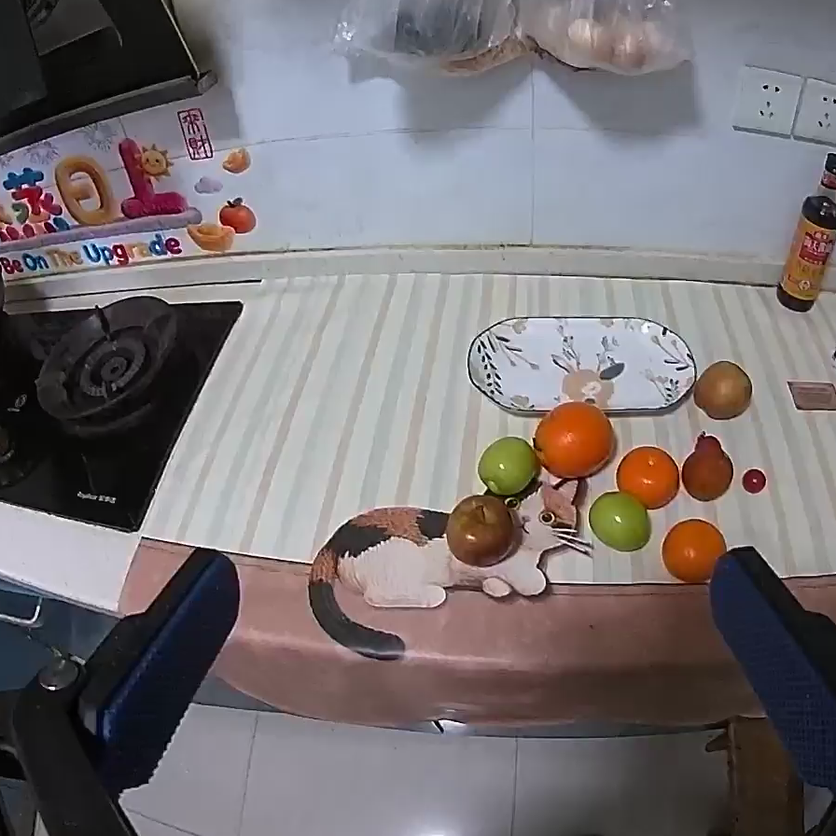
Would the robot find the brownish fruit at x=481, y=526 narrow enough for its fingers, which open to 4 centimetres? Yes or no? -> no
To get the brownish fruit at x=481, y=526 to the oval deer-print plate at x=528, y=367, which way does it have to go in the frame: down or up? -> up
Taking the oval deer-print plate at x=528, y=367 as the fixed target, in which direction, right or left, must the striped cloth at x=337, y=404 travel within the frame? -> right
If the robot picked up the striped cloth at x=337, y=404, which horizontal direction would it need to carry it to reach the brownish fruit at x=481, y=526? -> right
